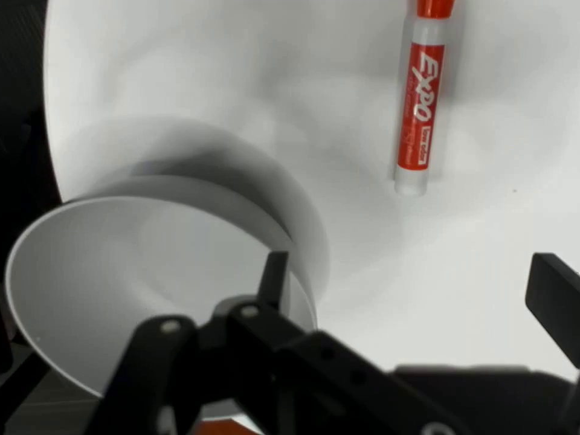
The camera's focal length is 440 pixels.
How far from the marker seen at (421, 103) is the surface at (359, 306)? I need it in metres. 0.160 metres.
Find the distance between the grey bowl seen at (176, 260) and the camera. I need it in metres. 0.306 metres.
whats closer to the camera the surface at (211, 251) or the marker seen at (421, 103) The marker seen at (421, 103).
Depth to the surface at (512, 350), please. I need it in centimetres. 32.4 centimetres.
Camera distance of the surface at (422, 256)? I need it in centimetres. 28.8 centimetres.
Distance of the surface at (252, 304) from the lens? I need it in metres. 0.119 metres.
